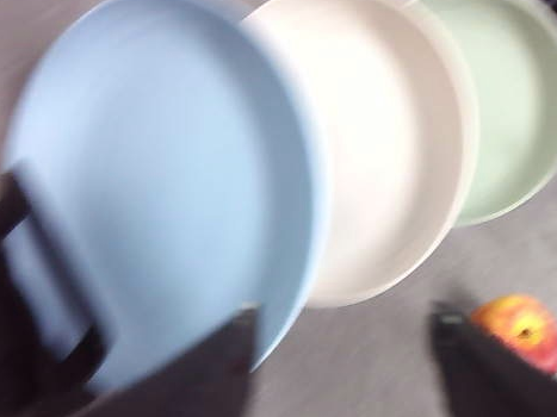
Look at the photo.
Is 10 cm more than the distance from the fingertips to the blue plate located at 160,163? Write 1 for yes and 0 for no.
0
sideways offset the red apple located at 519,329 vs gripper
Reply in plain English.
Laterally, the red apple located at 519,329 lies away from the gripper tips by 12.9 cm to the right.
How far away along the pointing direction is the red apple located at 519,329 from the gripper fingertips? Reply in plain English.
Looking down the gripper's axis, the fingertips are behind the red apple located at 519,329 by 23.4 cm.
